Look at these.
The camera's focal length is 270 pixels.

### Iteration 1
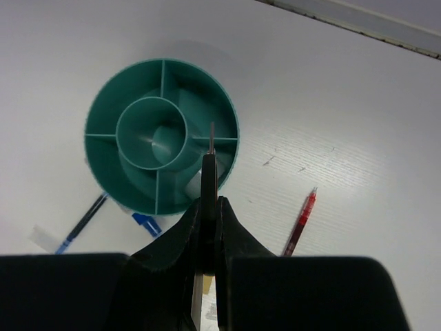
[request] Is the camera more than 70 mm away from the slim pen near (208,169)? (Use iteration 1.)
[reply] yes

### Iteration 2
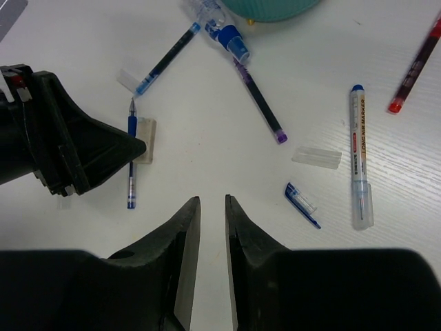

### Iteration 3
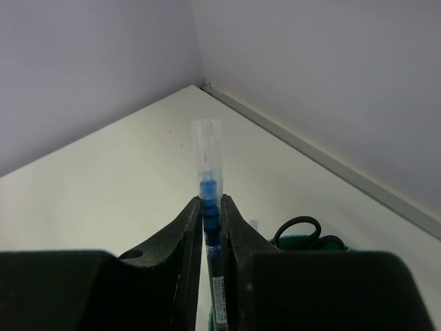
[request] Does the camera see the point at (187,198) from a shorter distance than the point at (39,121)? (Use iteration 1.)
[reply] yes
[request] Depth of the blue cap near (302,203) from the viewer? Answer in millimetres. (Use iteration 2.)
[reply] I'd estimate 260 mm.
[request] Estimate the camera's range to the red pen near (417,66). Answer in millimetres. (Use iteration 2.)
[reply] It's about 245 mm away.
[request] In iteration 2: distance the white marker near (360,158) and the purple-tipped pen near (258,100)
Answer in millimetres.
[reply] Just about 114 mm.
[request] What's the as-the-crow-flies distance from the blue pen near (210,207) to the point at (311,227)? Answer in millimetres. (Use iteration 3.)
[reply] Roughly 250 mm.
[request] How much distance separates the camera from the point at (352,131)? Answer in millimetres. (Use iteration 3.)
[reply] Approximately 398 mm.
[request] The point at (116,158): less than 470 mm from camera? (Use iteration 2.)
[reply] yes
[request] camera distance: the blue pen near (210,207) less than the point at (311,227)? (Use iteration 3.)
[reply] yes
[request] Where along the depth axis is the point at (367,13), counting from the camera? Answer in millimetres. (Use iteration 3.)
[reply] Estimated at 298 mm.
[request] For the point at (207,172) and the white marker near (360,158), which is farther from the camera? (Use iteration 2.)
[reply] The point at (207,172) is more distant.
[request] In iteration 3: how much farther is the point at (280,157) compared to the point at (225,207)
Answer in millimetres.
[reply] Approximately 326 mm.
